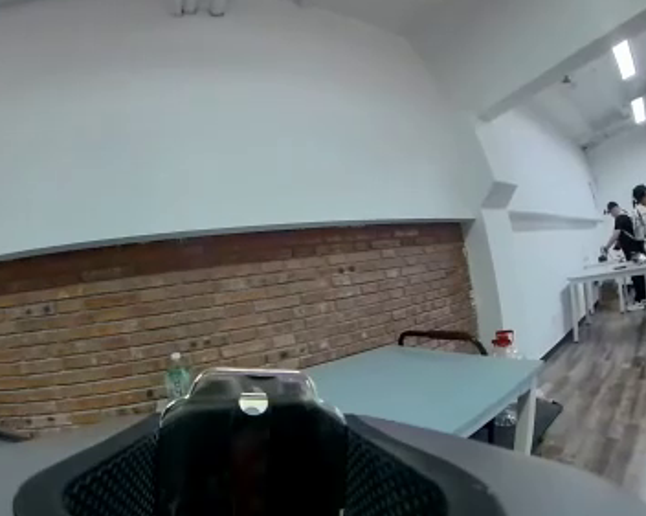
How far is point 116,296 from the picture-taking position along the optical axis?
0.882 m

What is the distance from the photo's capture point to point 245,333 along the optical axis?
1.115 m

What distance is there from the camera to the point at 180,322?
0.992m

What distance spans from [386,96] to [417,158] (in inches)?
18.00

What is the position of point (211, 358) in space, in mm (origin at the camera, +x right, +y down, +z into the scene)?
(-446, 419, 1024)

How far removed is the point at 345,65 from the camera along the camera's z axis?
161.8cm

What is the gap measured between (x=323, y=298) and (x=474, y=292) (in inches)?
48.15

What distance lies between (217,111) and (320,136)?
51.5 centimetres

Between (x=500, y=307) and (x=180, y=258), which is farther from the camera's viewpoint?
(x=500, y=307)

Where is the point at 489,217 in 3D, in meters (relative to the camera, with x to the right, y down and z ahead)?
(1.159, -0.286, 1.883)

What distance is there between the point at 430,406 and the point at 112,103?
160.0cm

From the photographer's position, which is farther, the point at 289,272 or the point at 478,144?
the point at 478,144

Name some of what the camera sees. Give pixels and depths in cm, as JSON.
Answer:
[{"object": "table", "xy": [432, 379], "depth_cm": 87.0}]

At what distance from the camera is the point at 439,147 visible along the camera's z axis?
6.077 ft

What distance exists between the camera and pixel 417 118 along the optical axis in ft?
5.961

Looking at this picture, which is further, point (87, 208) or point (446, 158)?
point (446, 158)

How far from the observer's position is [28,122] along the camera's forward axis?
2.277 feet

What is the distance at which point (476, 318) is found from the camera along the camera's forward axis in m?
1.915
